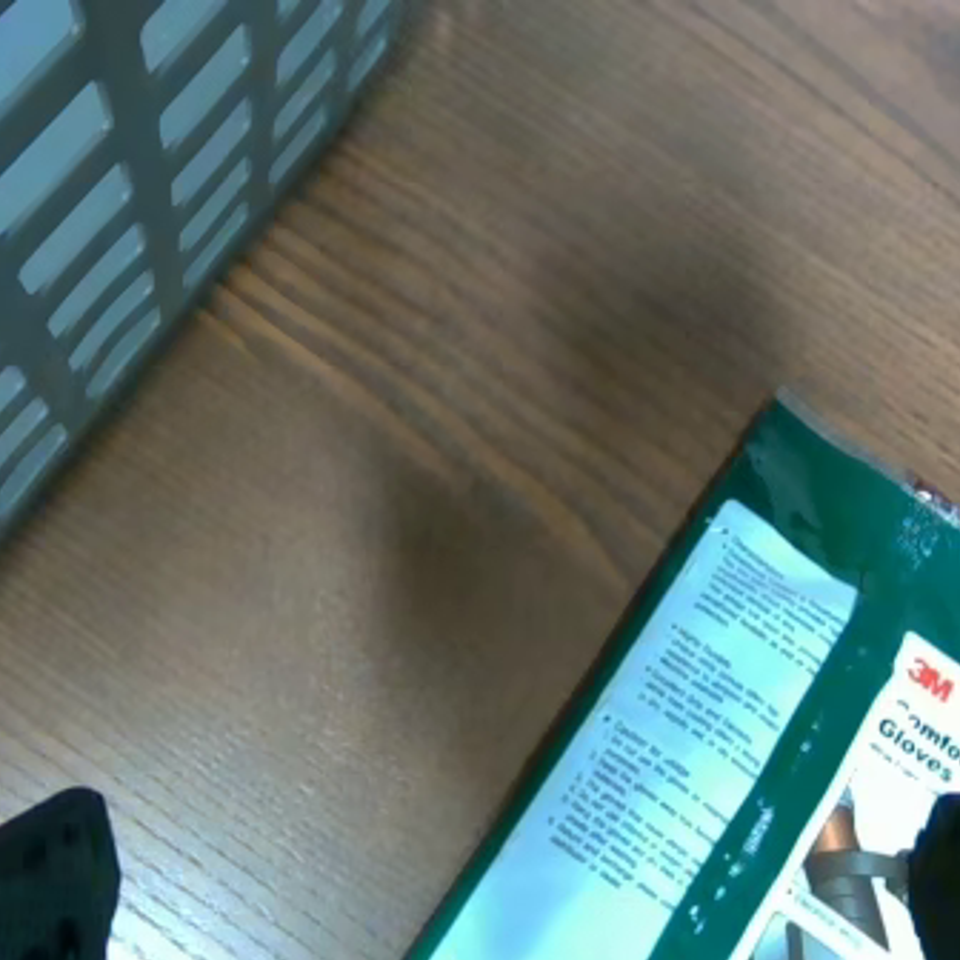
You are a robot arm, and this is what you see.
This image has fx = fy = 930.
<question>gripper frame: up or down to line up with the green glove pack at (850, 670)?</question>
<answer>down</answer>
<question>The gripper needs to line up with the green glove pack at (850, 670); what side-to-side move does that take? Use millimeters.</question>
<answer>right by 103 mm</answer>
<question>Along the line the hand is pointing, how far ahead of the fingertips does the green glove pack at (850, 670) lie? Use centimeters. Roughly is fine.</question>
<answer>16 cm</answer>
